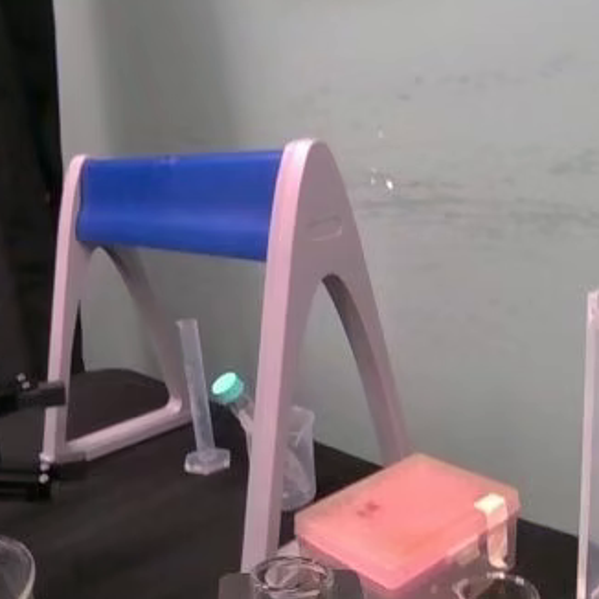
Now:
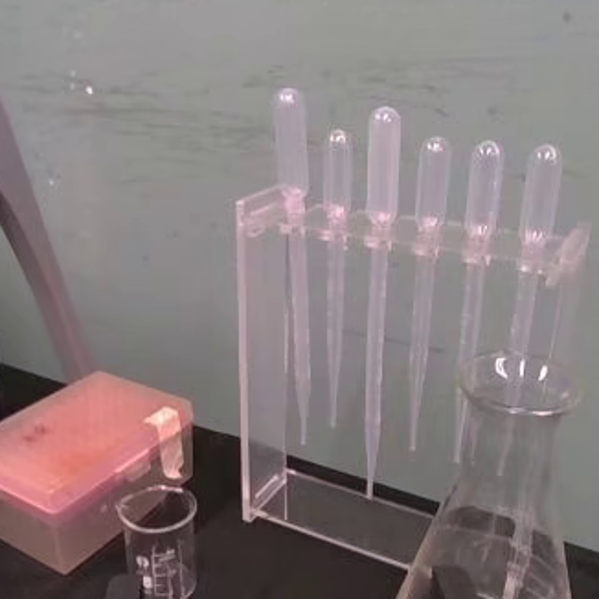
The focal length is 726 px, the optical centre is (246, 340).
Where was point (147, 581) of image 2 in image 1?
out of view
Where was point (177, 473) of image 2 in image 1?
[501, 562]
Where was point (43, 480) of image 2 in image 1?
[380, 555]
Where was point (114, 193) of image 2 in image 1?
[410, 279]
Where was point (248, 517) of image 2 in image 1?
out of view
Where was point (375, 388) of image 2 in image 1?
out of view
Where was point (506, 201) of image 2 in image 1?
out of view
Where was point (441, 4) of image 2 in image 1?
out of view
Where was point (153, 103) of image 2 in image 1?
[454, 193]
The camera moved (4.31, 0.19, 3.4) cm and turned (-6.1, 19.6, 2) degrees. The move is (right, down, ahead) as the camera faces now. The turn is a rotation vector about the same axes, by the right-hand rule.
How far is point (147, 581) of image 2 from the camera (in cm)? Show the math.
In image 1: out of view, so can't triangulate
Depth by eye ≈ 36.2 cm
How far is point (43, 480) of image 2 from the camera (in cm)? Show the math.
In image 1: (380, 555)
Lens distortion: small
Without the rotation = (380, 555) rotated by (6.1, -19.6, -2) degrees = (135, 471)
Shift in x = 135 - 43 = 92 px
Pixels from centre = 135 - 246 = -111 px
Depth = (focal length × move right - pixels from centre × move ahead) / shift = (726 × 4.31 - (-111) × 3.4) / 92 = (3129.06 - (-377.4)) / 92 = 3506.46 / 92 = 38.1 cm
